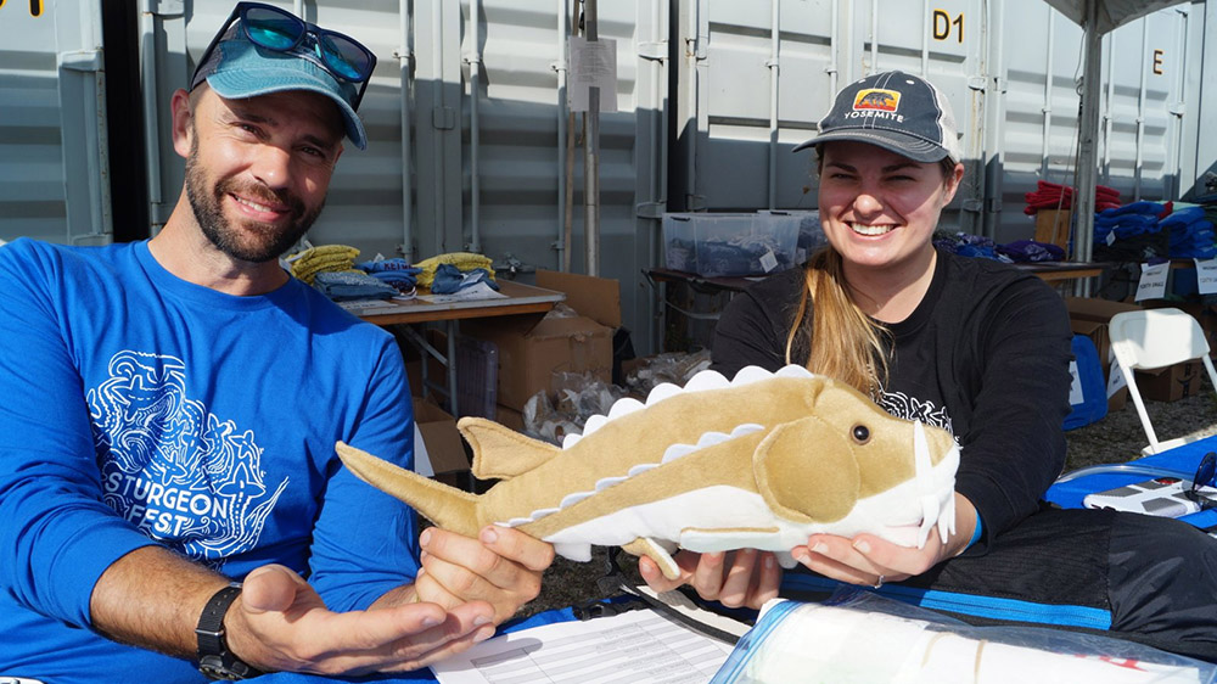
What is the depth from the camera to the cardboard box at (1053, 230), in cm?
631.6
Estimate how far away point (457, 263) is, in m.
3.932
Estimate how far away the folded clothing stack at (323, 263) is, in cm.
364.8
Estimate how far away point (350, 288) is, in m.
3.471
